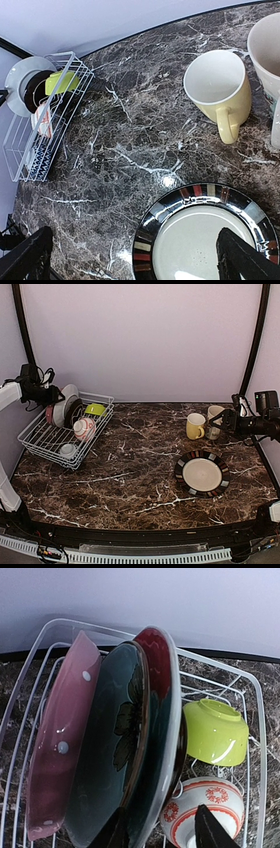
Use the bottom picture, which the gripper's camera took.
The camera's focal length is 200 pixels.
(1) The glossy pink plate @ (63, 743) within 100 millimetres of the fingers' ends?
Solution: Yes.
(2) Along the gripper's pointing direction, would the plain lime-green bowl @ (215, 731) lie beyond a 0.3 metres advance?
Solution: No.
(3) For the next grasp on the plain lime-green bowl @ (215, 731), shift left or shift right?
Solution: right
